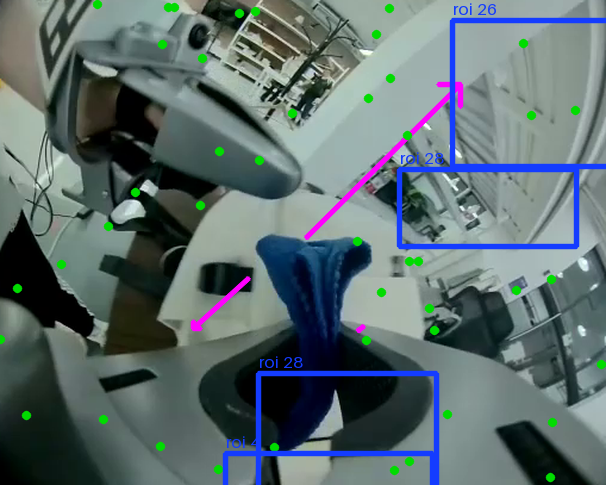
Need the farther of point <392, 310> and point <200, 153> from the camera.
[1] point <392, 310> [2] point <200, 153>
1
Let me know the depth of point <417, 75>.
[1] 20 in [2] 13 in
2
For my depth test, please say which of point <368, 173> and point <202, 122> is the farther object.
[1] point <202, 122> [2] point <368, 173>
2
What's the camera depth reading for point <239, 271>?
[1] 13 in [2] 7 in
2
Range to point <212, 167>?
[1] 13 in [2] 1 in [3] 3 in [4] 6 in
3
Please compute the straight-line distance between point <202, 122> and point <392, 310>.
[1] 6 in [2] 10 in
2
